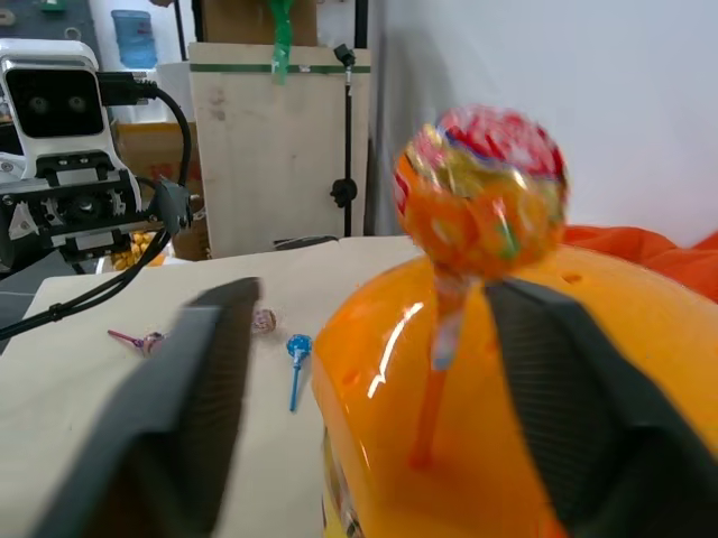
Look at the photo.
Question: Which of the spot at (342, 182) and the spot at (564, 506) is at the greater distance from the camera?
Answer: The spot at (342, 182)

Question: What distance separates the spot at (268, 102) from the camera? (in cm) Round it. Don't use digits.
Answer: One hundred three centimetres

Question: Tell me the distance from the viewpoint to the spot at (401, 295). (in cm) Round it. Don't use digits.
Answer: Fifteen centimetres

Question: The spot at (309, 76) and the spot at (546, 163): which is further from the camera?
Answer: The spot at (309, 76)

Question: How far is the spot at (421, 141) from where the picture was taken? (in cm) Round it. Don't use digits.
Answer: Eight centimetres

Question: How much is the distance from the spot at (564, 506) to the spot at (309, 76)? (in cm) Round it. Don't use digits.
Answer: One hundred seven centimetres

